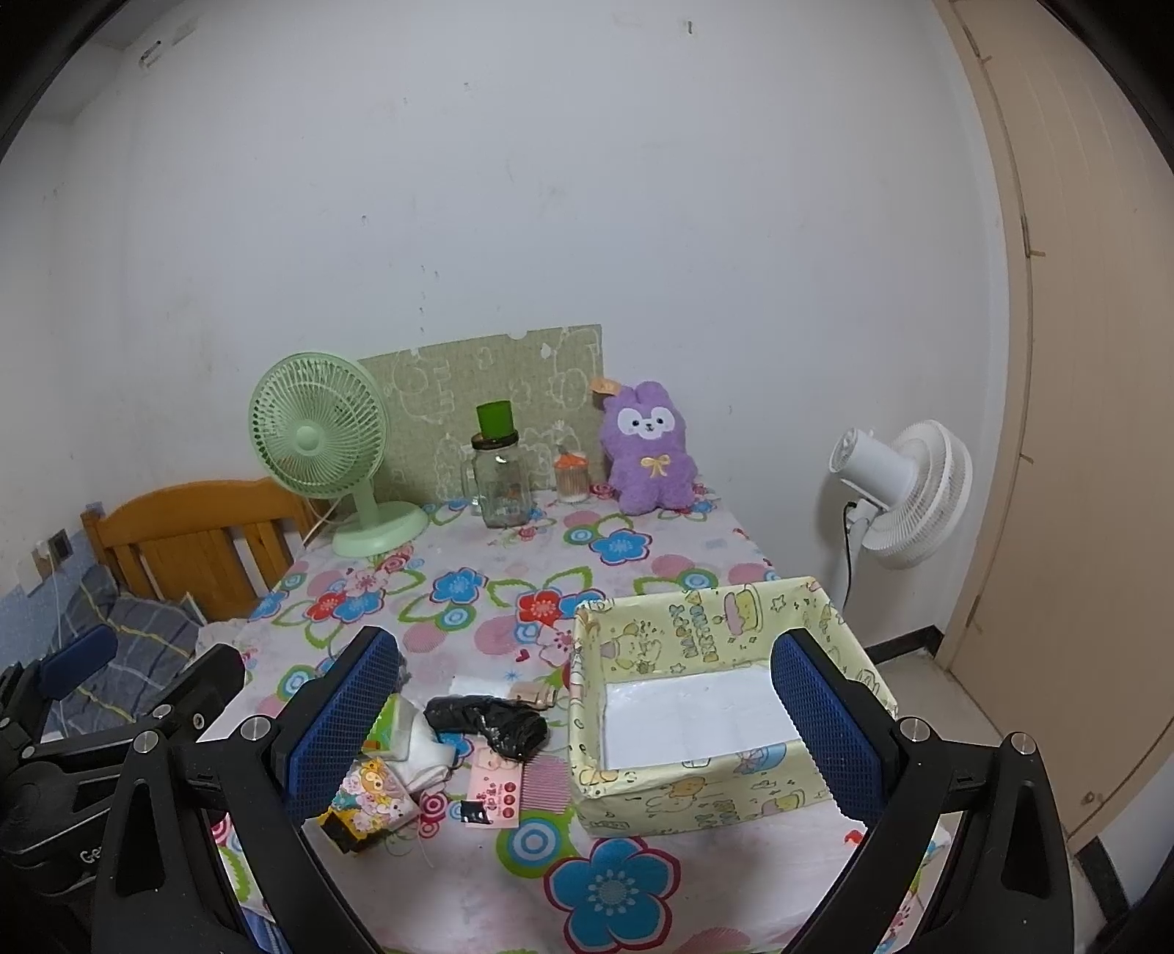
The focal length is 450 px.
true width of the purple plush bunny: 12 cm
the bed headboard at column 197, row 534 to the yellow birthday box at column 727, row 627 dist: 108 cm
